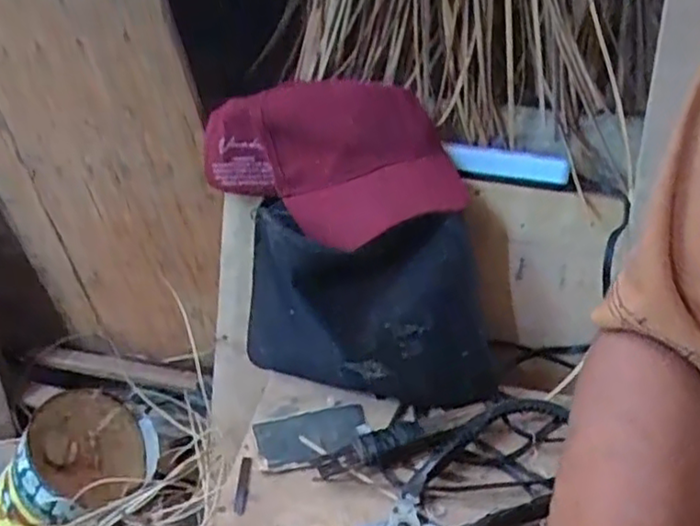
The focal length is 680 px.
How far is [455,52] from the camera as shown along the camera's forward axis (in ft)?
2.300

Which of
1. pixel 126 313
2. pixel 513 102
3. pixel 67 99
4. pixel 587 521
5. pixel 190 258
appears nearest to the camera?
pixel 587 521

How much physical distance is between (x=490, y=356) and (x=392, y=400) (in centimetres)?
9.9

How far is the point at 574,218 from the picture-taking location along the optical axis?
0.628 metres

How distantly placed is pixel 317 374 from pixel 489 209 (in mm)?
227

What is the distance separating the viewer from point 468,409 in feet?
1.983

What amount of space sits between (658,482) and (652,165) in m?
0.365

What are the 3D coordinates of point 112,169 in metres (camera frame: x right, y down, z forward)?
(-0.302, -0.119, 0.863)

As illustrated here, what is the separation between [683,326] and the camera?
0.980 feet

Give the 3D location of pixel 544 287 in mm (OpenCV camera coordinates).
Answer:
(188, 24, 656)

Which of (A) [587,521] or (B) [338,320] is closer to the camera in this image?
(A) [587,521]

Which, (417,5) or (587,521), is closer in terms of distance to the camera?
(587,521)

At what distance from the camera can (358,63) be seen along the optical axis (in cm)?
72.6

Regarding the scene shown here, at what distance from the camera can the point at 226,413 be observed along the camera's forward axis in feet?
2.456

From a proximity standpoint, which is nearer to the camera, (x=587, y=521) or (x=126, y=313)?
(x=587, y=521)

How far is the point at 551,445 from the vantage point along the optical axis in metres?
0.579

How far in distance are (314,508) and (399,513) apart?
0.219ft

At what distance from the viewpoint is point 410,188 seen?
0.657 metres

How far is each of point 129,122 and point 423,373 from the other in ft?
1.565

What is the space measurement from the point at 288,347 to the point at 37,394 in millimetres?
647

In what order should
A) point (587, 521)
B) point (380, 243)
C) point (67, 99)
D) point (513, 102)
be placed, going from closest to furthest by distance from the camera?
point (587, 521) → point (380, 243) → point (513, 102) → point (67, 99)

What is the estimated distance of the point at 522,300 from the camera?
661 mm

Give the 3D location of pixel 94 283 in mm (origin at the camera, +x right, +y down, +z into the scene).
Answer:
(-388, 31, 1028)
